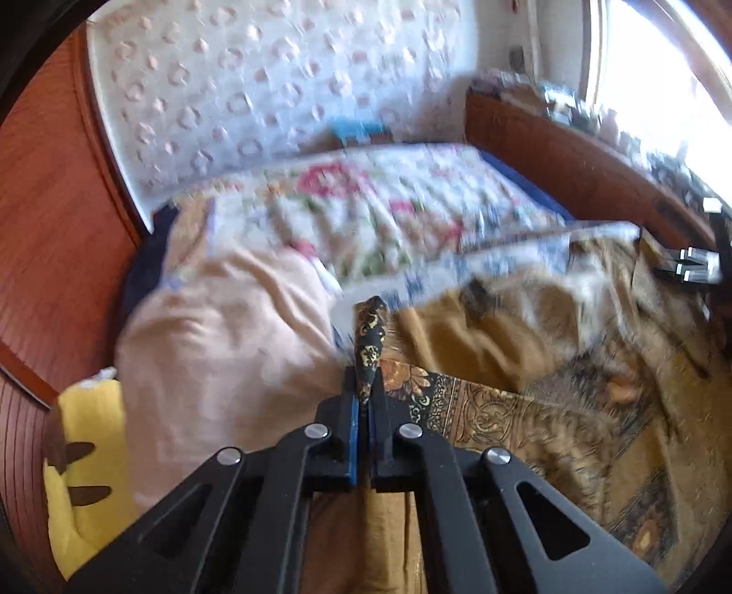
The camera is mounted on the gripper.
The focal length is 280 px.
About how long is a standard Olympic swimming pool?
A standard Olympic swimming pool is 50 metres long.
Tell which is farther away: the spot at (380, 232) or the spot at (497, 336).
Farther: the spot at (380, 232)
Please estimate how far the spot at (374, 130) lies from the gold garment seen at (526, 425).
Close to 1.800 m.
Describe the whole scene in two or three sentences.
A black two-fingered gripper is holding a piece of patterned fabric in a bedroom. Behind it is a bed with a floral cover, with pale pink and gold-brown cloth piled in front. Bright light comes through a window on the right, above a wooden ledge crowded with small items.
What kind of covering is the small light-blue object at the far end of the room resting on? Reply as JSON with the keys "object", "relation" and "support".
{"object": "small light-blue object", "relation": "on", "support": "floral bedspread"}
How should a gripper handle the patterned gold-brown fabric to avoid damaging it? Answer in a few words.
Pinch gently and lift slowly.
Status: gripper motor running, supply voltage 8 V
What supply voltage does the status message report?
The reported supply voltage is 8 V.
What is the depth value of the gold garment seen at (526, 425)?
Maybe 0.137 m.
